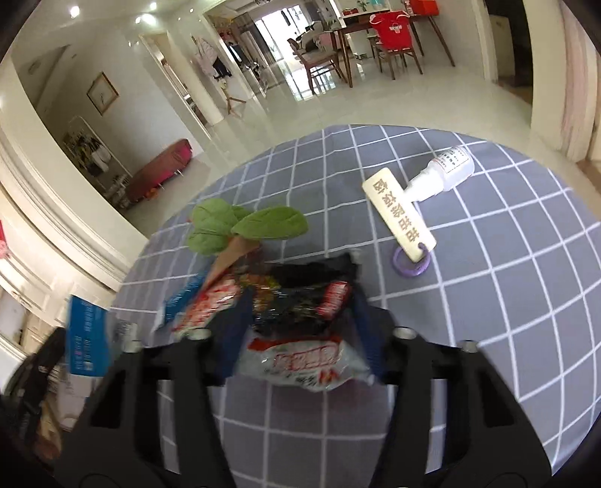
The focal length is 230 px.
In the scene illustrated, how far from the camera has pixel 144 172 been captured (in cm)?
243.6

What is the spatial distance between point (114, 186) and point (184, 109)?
151.3 centimetres

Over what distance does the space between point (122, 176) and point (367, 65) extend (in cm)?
386.1

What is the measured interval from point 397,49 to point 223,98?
9.686ft

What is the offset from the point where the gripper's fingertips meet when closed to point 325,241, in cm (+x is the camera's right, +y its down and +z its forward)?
(1.4, -3.0, 2.4)

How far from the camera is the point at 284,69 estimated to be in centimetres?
373.8

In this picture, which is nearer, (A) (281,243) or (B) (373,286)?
(B) (373,286)

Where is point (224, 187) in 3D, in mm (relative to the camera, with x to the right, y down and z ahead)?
(-94, -53, 263)

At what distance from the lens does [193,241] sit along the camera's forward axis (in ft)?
0.60

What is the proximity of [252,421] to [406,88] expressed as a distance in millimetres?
2417

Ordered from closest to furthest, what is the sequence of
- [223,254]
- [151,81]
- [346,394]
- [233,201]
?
[346,394], [223,254], [233,201], [151,81]

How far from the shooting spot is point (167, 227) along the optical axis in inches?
10.60

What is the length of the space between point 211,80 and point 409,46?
10.007 ft

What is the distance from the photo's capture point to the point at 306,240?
0.528 ft

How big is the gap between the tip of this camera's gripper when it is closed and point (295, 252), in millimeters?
38

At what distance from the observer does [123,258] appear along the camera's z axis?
1.22 meters

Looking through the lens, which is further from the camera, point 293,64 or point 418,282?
point 293,64

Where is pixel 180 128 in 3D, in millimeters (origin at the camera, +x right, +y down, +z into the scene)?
(-1527, -1283, 2382)

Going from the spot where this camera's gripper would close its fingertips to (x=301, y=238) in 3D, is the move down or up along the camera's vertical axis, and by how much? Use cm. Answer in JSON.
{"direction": "up", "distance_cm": 3.2}

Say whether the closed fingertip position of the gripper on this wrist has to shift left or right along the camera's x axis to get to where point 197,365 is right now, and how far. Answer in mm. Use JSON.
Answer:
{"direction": "left", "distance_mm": 34}

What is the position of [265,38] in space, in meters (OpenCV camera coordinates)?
(-0.767, -3.969, 3.457)

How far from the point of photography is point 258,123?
8.046 ft

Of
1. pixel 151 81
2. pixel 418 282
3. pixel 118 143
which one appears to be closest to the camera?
pixel 418 282

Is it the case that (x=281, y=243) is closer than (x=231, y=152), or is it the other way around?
(x=281, y=243)

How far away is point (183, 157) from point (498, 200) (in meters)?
2.96

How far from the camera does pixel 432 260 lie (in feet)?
0.37

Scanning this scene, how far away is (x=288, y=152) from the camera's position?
0.25m
